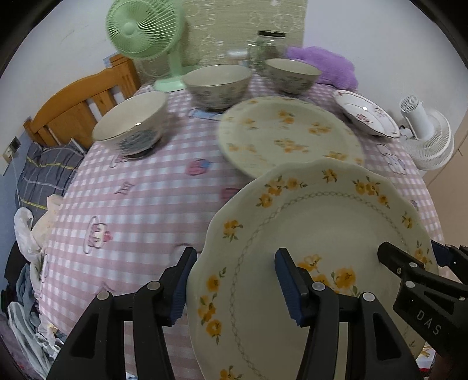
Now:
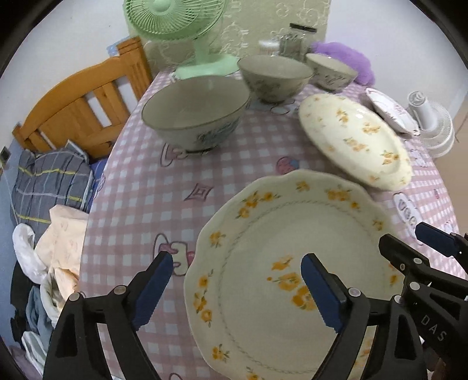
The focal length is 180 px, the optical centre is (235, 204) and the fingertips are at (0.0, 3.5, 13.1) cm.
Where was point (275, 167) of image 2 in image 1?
[187, 168]
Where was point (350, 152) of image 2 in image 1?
[278, 153]
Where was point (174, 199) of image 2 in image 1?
[108, 192]
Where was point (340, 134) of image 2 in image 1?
[273, 136]
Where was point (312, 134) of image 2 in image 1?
[221, 137]
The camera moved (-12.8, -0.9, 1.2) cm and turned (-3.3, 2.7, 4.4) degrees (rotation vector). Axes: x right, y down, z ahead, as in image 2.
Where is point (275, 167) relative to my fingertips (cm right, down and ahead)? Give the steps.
Match in image 1: (187, 168)
Lens distortion: small
Corrected for the turn = (187, 168) rotated by (3.3, -2.7, -4.4) degrees = (174, 161)
Parallax in x = 174 - 275 = -101 px
Pixels from centre = 174 - 235 = -61 px
Depth = (focal length * move right - pixels from centre * move ahead) / parallax = (180 * (-12.8) - (-61) * 1.2) / (-101) = (-2304 - (-73.2)) / (-101) = -2230.8 / (-101) = 22.1 cm
Right of the camera ≈ 5.0 cm
Down from the camera ≈ -4.7 cm
Offset = (right, down, depth) - fingertips = (5.0, -4.7, 22.1) - (0.0, 3.5, 13.1) = (5.0, -8.2, 9.0) cm
If I closed now, would that point be between the fingertips? no
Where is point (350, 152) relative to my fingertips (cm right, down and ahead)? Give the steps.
Match in image 1: (278, 153)
Lens distortion: too large to triangulate
Depth ≈ 21.7 cm
Right of the camera ≈ 16.8 cm
Down from the camera ≈ -7.6 cm
Offset = (right, down, depth) - fingertips = (16.8, -7.6, 21.7) - (0.0, 3.5, 13.1) = (16.8, -11.1, 8.6) cm
If I closed now, would that point be between the fingertips? no
